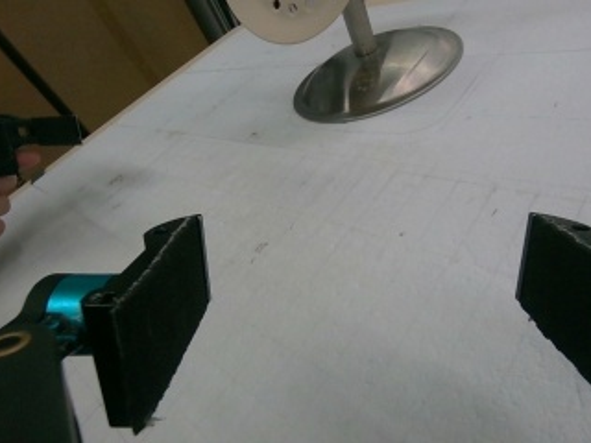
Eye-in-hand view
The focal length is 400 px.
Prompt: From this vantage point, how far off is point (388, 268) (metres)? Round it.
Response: 0.19 m

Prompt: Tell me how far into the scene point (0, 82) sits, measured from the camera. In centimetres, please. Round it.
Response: 165 cm

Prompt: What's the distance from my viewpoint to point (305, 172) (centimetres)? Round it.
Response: 27 cm

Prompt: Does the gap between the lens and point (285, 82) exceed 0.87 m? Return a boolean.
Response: False

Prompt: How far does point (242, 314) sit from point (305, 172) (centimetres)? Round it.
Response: 11 cm

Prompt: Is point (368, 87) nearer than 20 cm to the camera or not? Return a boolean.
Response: False

